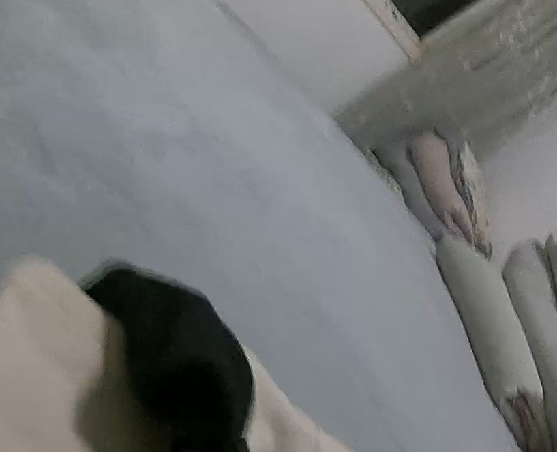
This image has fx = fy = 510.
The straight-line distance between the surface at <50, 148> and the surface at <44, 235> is 0.062 metres.
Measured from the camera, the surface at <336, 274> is 0.529 metres away.
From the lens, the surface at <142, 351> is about 0.156 metres away.
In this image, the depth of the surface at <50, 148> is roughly 0.239 metres.
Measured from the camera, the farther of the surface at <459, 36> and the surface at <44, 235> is the surface at <459, 36>.
